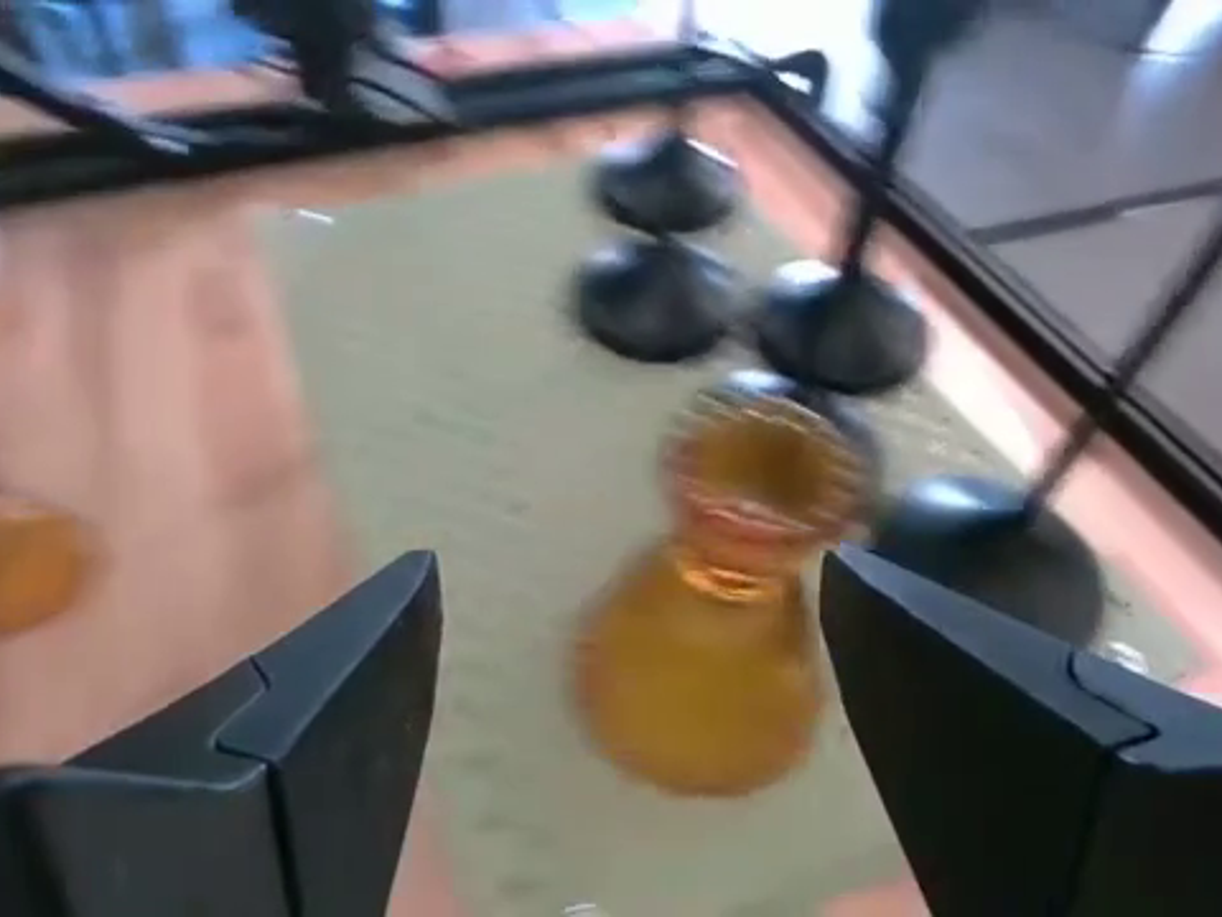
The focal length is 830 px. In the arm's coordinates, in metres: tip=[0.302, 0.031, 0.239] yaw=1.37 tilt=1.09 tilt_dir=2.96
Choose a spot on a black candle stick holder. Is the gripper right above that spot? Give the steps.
Black candle stick holder: at (973, 533)
Where the gripper would land: below the image
Gap right in the image ≈ 0.101 m
Gap up in the image ≈ 0.081 m
Image right, in the arm's axes = (cos(yaw), sin(yaw)) = (cos(1.37), sin(1.37)) = (0.199, 0.980)
Image up, in the arm's axes = (-sin(yaw), cos(yaw)) = (-0.980, 0.199)
Move = gap right * image right + gap up * image up = 0.101 * (0.199, 0.980) + 0.081 * (-0.980, 0.199) = (-0.059, 0.115) m
Goal = tip + move = (0.302, 0.031) + (-0.059, 0.115) = (0.243, 0.146) m
Distance to move = sqrt((-0.059)^2 + 0.115^2) = 0.129 m
Lined up (within 0.02 m)? 0.129 >= 0.02, so no
